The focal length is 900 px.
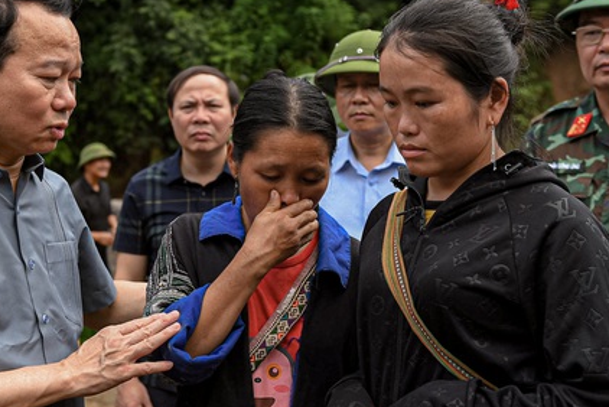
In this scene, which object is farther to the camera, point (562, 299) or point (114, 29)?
point (114, 29)

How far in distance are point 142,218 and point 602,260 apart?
2.59 meters

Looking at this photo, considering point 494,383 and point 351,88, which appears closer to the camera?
point 494,383

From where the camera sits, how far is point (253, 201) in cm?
231

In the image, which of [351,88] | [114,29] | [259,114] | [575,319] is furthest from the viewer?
[114,29]

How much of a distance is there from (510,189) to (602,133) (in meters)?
2.01

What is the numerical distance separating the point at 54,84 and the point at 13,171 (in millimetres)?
275

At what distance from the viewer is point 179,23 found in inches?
618

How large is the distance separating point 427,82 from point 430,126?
10cm

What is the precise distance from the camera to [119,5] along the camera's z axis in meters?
15.9

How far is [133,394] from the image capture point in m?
3.74

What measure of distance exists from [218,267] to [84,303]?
0.45m

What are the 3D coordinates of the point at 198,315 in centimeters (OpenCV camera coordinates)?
(-25, 27, 215)

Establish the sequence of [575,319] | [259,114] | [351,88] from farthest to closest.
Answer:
[351,88], [259,114], [575,319]

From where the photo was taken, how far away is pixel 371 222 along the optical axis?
2.39 meters

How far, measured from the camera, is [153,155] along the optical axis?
55.2 feet

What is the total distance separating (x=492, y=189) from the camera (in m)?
2.07

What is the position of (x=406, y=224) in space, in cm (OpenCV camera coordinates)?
(24, 5, 221)

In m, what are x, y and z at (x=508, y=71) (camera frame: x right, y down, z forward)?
(0.48, -0.31, 2.15)

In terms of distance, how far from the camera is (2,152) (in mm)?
2092

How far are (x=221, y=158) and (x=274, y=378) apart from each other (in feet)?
6.66

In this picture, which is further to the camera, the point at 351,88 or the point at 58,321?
the point at 351,88

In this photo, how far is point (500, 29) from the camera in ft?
7.00
